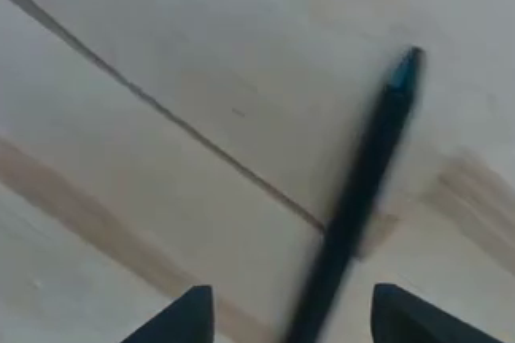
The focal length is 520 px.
My fingers vs the black pen: how far apart, left to right in centimetres?
right by 1.1

How far must you still advance to be level with the black pen in centimetres? Digits only.
4.2

